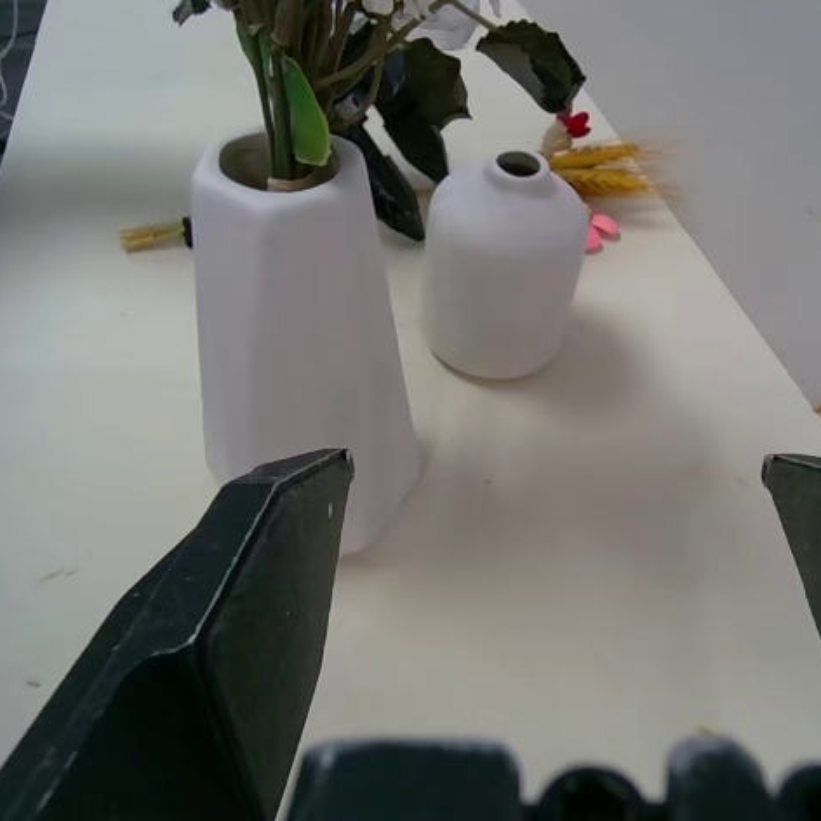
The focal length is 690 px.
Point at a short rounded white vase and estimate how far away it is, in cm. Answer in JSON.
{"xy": [507, 221], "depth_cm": 27.5}
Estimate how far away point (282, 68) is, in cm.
16.0
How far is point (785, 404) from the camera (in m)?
0.358
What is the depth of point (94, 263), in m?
0.347
